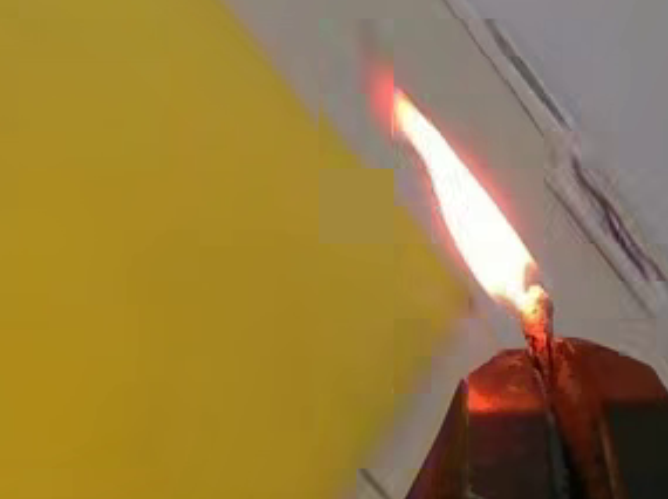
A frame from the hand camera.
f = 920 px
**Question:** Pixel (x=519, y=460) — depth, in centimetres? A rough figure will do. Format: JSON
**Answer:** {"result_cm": 7}

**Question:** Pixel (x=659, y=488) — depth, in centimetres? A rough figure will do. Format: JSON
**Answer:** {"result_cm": 7}

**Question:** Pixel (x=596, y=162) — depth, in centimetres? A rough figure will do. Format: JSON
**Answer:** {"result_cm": 69}

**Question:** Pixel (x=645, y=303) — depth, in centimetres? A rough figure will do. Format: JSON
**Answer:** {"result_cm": 60}

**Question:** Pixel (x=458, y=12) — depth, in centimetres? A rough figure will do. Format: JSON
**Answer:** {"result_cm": 64}

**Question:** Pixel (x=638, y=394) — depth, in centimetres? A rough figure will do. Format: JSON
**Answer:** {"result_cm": 8}

